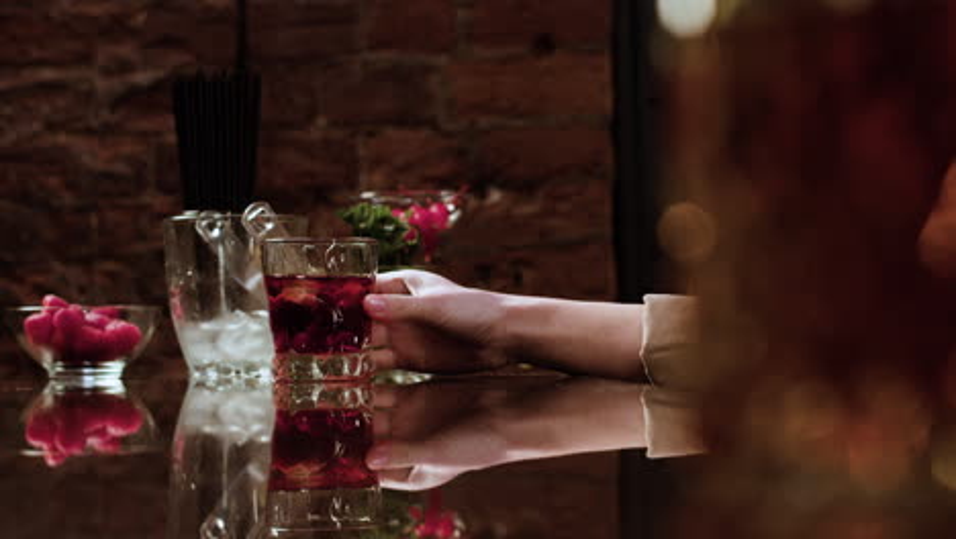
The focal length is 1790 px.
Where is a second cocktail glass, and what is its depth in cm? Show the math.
Position in the image: (319, 307)
Edges: (319, 239), (321, 378)
Span in pixels = √((321 − 319)² + (378 − 239)²) = 139 px
True span ≈ 9.4 cm
Depth = focal length × true span / span in pixels = 1790 × 9.4 / 139 = 121.1 cm
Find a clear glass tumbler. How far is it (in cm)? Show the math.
Position in the image: (219, 292)
Edges: (209, 215), (227, 376)
Span in pixels = √((227 − 209)² + (376 − 215)²) = 162 px
True span ≈ 12.1 cm
Depth = focal length × true span / span in pixels = 1790 × 12.1 / 162 = 133.7 cm
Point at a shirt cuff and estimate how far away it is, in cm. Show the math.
Position in the image: (671, 339)
Edges: (668, 297), (675, 388)
Span in pixels = √((675 − 668)² + (388 − 297)²) = 91 px
True span ≈ 6.1 cm
Depth = focal length × true span / span in pixels = 1790 × 6.1 / 91 = 120.0 cm
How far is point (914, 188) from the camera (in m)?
0.490
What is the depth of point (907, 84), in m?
0.488
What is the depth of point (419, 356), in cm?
132.1
